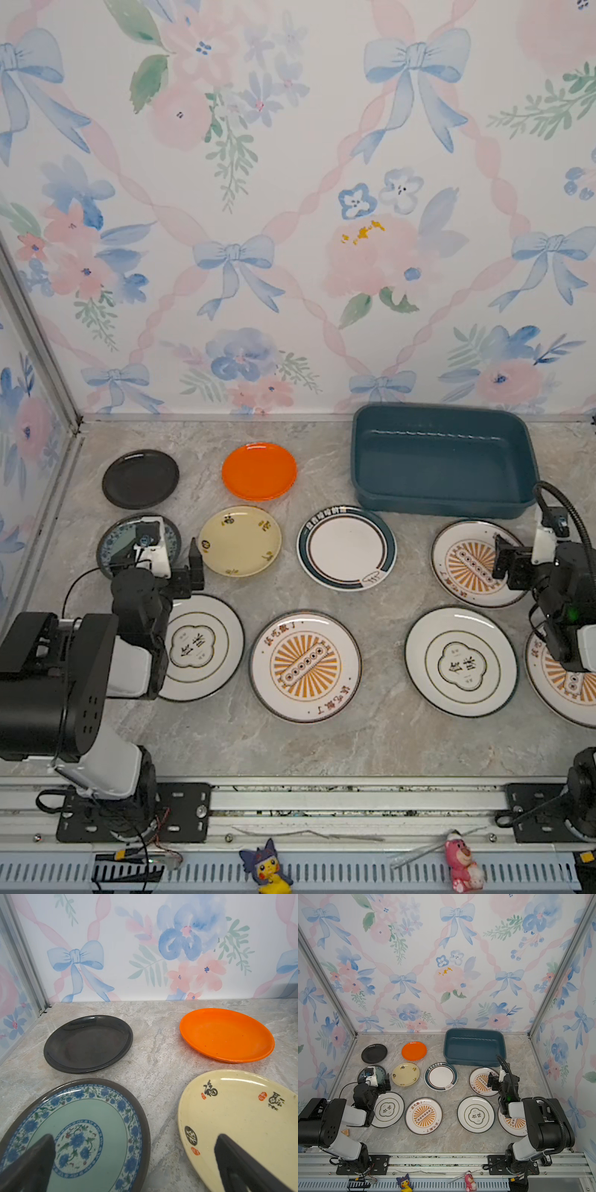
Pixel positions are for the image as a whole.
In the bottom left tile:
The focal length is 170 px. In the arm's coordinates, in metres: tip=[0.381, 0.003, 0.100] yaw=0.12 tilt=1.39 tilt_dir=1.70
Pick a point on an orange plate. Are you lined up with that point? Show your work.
Orange plate: pixel (226, 1034)
Going straight down, the gripper lands at: (140, 1189)
Offset right in the picture: about 0.168 m
Offset up in the picture: about 0.214 m
Picture right, in the arm's axes = (cos(yaw), sin(yaw)) = (cos(0.12), sin(0.12)) = (0.993, 0.120)
Picture up, in the arm's axes = (-sin(yaw), cos(yaw)) = (-0.120, 0.993)
Move = offset right * picture right + offset up * picture up = 0.168 * (0.993, 0.120) + 0.214 * (-0.120, 0.993) = (0.141, 0.233) m
New position = tip + move = (0.381, 0.003) + (0.141, 0.233) = (0.522, 0.236) m
Length of the move = sqrt(0.141^2 + 0.233^2) = 0.272 m
Lined up (within 0.02 m)? 0.272 >= 0.02, so no
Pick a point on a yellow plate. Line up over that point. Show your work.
Yellow plate: pixel (263, 1126)
Going straight down, the gripper lands at: (140, 1189)
Offset right in the picture: about 0.140 m
Offset up in the picture: about 0.054 m
Picture right, in the arm's axes = (cos(yaw), sin(yaw)) = (cos(0.12), sin(0.12)) = (0.993, 0.120)
Picture up, in the arm's axes = (-sin(yaw), cos(yaw)) = (-0.120, 0.993)
Move = offset right * picture right + offset up * picture up = 0.140 * (0.993, 0.120) + 0.054 * (-0.120, 0.993) = (0.133, 0.070) m
New position = tip + move = (0.381, 0.003) + (0.133, 0.070) = (0.514, 0.073) m
Length of the move = sqrt(0.133^2 + 0.070^2) = 0.150 m
Lined up before moving (within 0.02 m)? 0.150 >= 0.02, so no
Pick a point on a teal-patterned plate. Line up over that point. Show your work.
Teal-patterned plate: pixel (83, 1126)
Going straight down, the gripper lands at: (140, 1189)
Offset right in the picture: about -0.066 m
Offset up in the picture: about 0.060 m
Picture right, in the arm's axes = (cos(yaw), sin(yaw)) = (cos(0.12), sin(0.12)) = (0.993, 0.120)
Picture up, in the arm's axes = (-sin(yaw), cos(yaw)) = (-0.120, 0.993)
Move = offset right * picture right + offset up * picture up = -0.066 * (0.993, 0.120) + 0.060 * (-0.120, 0.993) = (-0.073, 0.052) m
New position = tip + move = (0.381, 0.003) + (-0.073, 0.052) = (0.308, 0.055) m
Length of the move = sqrt((-0.073)^2 + 0.052^2) = 0.090 m
Lined up before moving (within 0.02 m)? 0.090 >= 0.02, so no
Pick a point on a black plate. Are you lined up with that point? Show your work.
Black plate: pixel (87, 1043)
Going straight down, the gripper lands at: (140, 1189)
Offset right in the picture: about -0.088 m
Offset up in the picture: about 0.198 m
Picture right, in the arm's axes = (cos(yaw), sin(yaw)) = (cos(0.12), sin(0.12)) = (0.993, 0.120)
Picture up, in the arm's axes = (-sin(yaw), cos(yaw)) = (-0.120, 0.993)
Move = offset right * picture right + offset up * picture up = -0.088 * (0.993, 0.120) + 0.198 * (-0.120, 0.993) = (-0.111, 0.186) m
New position = tip + move = (0.381, 0.003) + (-0.111, 0.186) = (0.270, 0.189) m
Length of the move = sqrt((-0.111)^2 + 0.186^2) = 0.217 m
Lined up (within 0.02 m)? 0.217 >= 0.02, so no
